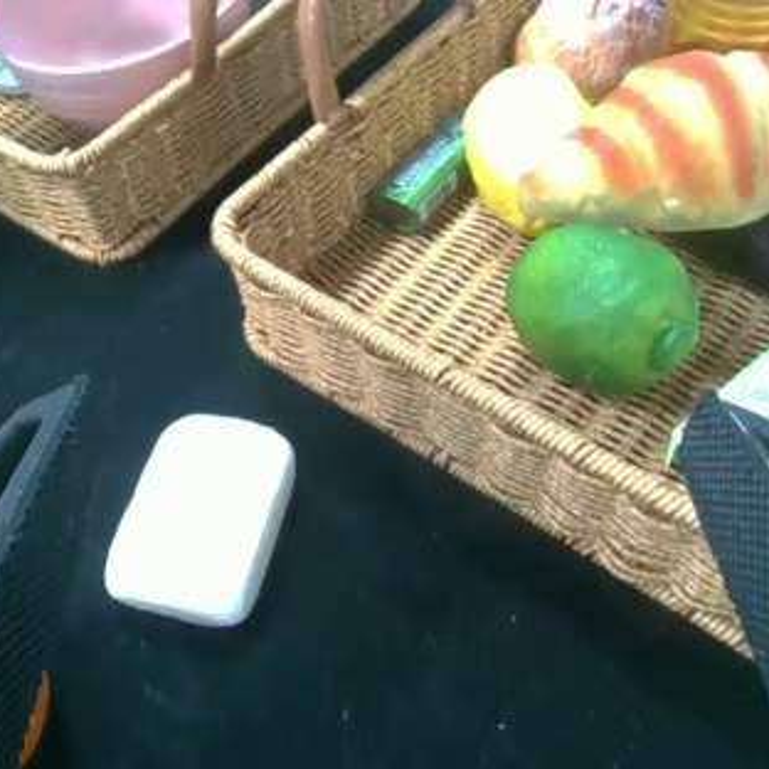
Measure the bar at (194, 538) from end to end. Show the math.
True size ≈ 8.7 cm
Endpoints: (169, 614), (235, 418)
Size in pixels = √((235 - 169)² + (614 - 418)²) = 207 px
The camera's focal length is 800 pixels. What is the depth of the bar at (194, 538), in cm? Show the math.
Depth = focal length · true size / size in pixels = 800 · 8.7 / 207 = 33.6 cm
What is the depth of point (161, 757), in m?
0.293
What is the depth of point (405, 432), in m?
0.346
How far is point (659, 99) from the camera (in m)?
0.306
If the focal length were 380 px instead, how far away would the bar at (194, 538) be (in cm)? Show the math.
Depth = focal length · true size / size in pixels = 380 · 8.7 / 207 = 16.0 cm
